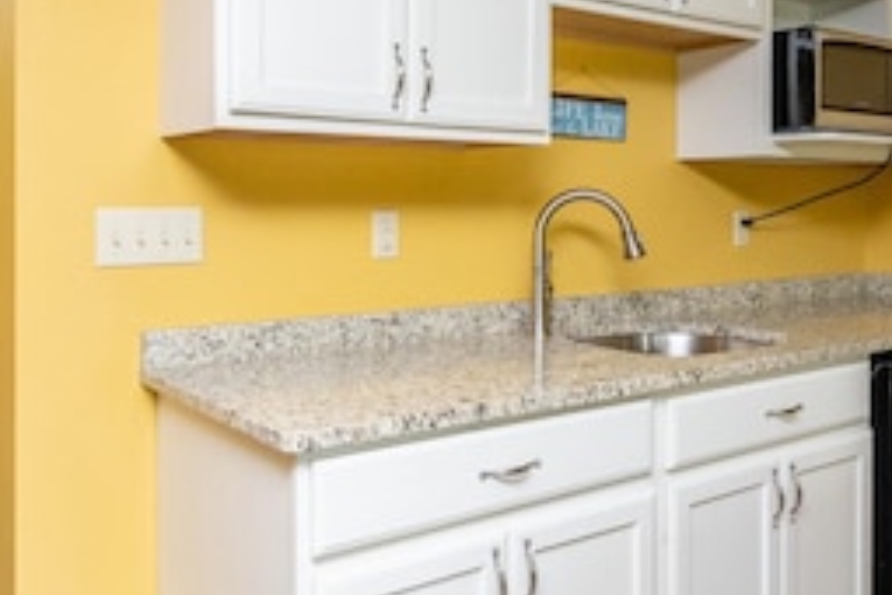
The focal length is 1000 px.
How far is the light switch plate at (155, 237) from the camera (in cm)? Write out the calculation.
Endpoints: (93, 238), (203, 236)
Real size ≈ 21.8 cm
Size in the image = √((203 − 93)² + (238 − 236)²) = 110 px
Depth = focal length × real size ÷ size in the image = 1000 × 21.8 ÷ 110 = 198.2 cm
